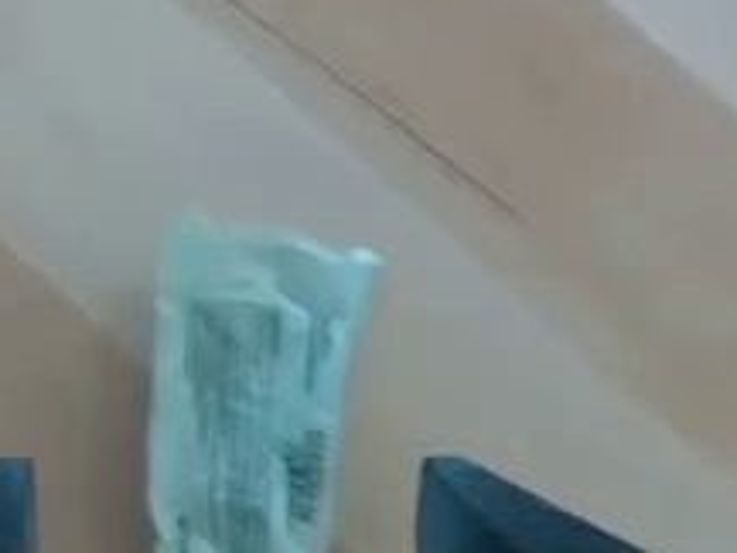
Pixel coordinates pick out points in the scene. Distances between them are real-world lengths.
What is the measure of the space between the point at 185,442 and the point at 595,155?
76 mm

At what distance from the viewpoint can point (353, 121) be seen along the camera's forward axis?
16.9 cm

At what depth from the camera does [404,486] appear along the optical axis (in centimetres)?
16.0

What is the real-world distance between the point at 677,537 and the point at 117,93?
103 mm

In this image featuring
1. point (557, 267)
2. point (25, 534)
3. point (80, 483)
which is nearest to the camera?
point (25, 534)

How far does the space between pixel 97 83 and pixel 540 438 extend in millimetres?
82

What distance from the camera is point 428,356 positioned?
165 millimetres

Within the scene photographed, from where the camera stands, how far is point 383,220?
0.167 meters

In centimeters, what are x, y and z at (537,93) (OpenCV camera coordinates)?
(2.4, -2.7, 17.7)

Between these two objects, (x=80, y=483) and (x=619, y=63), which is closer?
(x=80, y=483)

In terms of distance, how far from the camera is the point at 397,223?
16.8 cm

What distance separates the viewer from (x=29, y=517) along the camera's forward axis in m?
0.097

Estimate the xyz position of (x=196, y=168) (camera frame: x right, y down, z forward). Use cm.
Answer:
(-2.5, -1.6, 16.2)

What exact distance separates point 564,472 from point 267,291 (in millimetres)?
50

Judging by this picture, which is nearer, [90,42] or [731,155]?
[90,42]

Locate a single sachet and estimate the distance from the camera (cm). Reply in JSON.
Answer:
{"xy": [257, 435], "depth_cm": 14.9}

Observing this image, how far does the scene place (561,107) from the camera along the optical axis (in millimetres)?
177

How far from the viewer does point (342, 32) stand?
172mm
